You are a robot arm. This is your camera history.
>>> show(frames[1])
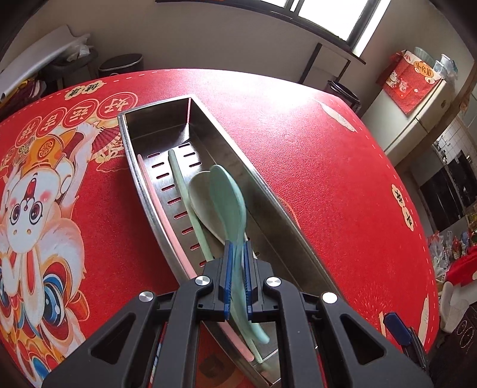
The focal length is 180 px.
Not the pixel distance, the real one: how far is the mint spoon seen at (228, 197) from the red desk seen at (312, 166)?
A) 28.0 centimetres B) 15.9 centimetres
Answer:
B)
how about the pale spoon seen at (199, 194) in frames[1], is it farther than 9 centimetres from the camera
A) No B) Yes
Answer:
B)
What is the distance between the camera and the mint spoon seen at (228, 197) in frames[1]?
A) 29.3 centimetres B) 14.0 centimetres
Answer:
B)
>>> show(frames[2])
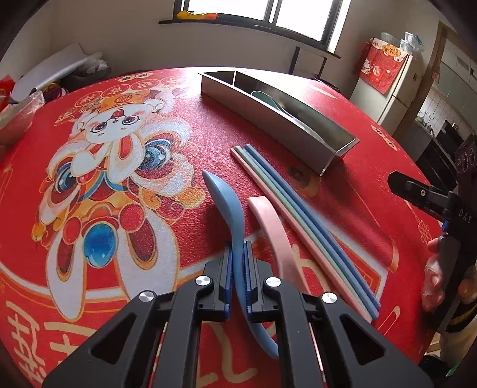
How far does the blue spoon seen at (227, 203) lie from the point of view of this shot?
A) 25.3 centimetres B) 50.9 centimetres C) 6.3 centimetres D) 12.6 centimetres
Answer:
D)
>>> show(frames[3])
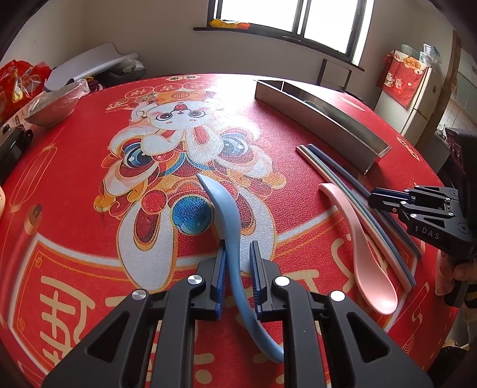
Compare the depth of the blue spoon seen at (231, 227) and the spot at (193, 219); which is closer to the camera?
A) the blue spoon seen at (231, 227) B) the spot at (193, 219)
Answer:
A)
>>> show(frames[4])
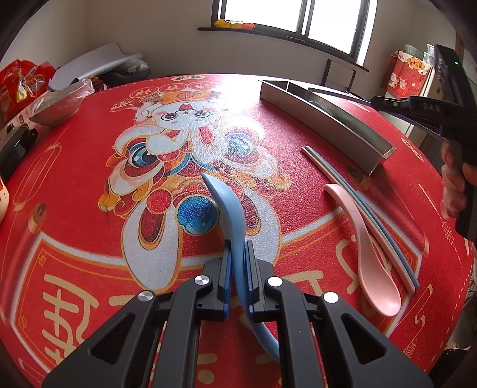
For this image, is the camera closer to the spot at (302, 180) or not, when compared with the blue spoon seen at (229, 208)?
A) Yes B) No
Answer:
B)
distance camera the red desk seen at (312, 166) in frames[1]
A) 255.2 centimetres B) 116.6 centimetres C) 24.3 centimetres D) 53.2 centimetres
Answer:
C)
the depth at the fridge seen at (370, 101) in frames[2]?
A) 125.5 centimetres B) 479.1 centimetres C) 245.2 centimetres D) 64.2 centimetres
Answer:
A)
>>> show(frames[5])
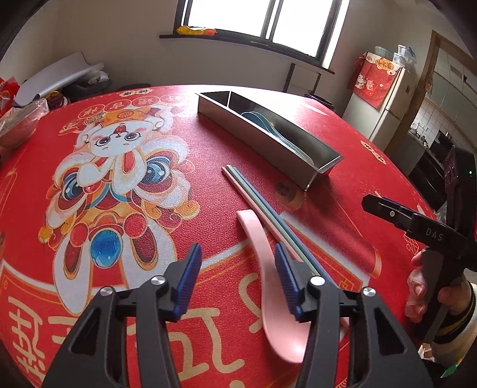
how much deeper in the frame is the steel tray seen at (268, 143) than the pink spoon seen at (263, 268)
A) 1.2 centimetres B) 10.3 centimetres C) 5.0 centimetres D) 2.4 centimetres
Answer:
B)
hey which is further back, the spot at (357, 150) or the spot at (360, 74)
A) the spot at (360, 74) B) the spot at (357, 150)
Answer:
A)
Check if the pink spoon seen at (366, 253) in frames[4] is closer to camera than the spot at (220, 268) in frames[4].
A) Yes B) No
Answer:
B)
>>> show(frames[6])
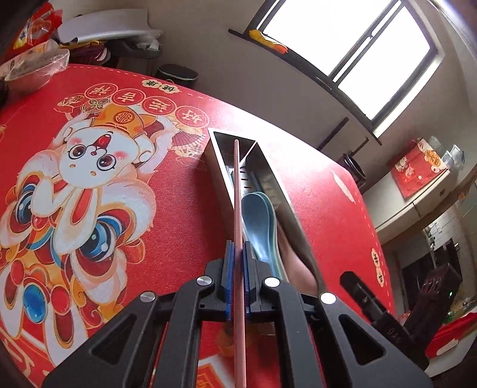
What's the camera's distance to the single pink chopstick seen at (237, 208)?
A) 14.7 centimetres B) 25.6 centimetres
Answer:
A)
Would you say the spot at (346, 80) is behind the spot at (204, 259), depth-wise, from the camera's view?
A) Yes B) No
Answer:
A)
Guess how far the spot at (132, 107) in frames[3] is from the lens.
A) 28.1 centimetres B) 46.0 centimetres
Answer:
A)
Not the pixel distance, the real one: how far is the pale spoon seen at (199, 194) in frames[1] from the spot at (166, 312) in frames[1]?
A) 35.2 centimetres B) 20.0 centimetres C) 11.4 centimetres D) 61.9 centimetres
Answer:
C)
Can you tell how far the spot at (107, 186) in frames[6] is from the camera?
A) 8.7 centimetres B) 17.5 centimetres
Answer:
B)
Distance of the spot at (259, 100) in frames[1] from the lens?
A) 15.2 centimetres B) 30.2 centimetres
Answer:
B)
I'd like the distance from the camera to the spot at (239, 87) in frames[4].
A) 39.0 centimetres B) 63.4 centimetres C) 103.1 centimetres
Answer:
A)
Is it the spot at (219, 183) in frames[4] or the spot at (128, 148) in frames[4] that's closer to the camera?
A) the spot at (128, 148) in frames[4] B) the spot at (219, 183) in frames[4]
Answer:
B)
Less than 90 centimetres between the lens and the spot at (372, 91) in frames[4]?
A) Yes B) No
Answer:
B)
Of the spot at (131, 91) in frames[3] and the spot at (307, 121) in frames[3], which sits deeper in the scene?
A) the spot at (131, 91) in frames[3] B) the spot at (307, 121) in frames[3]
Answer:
A)
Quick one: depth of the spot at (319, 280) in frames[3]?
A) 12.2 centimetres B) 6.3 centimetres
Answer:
A)
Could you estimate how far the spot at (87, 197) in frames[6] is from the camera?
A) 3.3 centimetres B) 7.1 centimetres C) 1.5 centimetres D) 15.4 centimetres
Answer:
D)
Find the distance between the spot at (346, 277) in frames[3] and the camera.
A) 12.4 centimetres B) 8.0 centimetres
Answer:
A)
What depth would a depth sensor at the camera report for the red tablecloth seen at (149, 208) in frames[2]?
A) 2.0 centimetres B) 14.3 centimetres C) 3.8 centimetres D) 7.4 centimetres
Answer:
B)
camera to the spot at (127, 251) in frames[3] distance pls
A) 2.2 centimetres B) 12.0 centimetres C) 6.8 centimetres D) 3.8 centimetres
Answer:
B)
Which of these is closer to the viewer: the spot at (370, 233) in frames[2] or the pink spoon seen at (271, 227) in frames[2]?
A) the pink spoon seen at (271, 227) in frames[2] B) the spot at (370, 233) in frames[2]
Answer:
A)
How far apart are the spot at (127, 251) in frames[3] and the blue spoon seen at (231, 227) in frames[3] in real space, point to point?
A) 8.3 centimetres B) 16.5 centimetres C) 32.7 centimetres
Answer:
A)
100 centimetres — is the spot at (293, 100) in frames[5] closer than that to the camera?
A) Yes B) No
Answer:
A)
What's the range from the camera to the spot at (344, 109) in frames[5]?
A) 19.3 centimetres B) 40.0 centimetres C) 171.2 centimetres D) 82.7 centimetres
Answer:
C)
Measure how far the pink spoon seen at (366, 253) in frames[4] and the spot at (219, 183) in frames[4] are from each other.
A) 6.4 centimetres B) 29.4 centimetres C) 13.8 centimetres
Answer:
C)
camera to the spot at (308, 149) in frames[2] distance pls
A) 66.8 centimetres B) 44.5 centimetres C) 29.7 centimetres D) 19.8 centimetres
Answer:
D)
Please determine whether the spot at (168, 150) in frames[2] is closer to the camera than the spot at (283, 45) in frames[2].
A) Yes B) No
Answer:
A)
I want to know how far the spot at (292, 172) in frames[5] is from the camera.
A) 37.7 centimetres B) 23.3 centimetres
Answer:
B)
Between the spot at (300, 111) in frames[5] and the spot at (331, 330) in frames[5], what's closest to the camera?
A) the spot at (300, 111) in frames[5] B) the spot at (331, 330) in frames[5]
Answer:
B)
